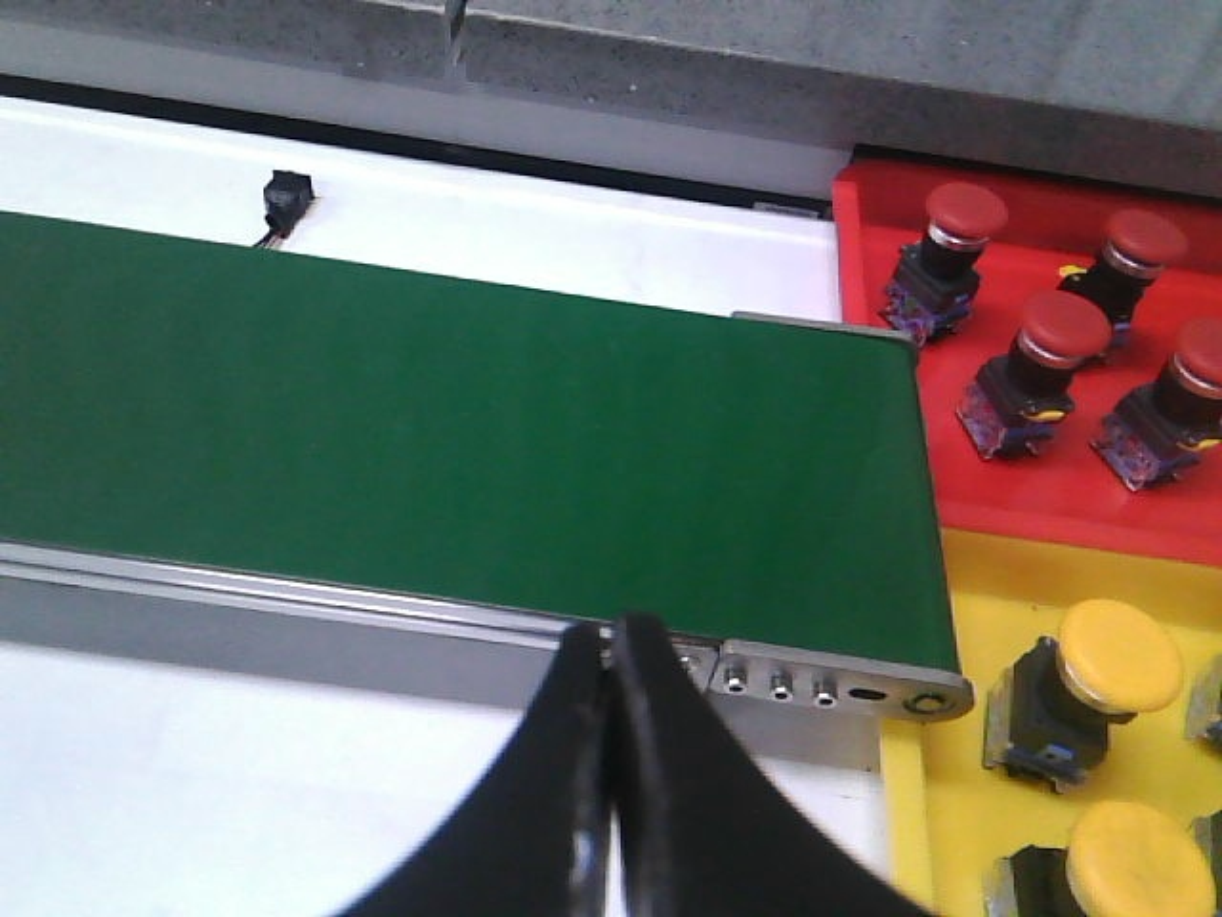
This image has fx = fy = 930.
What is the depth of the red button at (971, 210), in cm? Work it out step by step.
Actual span ≈ 3.7 cm
Endpoints: (927, 210), (1007, 210)
Apparent span = 1007 − 927 = 80 px
Depth = focal length × actual span / apparent span = 930 × 3.7 / 80 = 43.0 cm
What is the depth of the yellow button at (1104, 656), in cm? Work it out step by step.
Actual span ≈ 3.5 cm
Endpoints: (1060, 656), (1179, 656)
Apparent span = 1179 − 1060 = 119 px
Depth = focal length × actual span / apparent span = 930 × 3.5 / 119 = 27.4 cm
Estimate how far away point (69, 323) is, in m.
0.352
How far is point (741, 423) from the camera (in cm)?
35.3
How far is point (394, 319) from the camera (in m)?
0.370
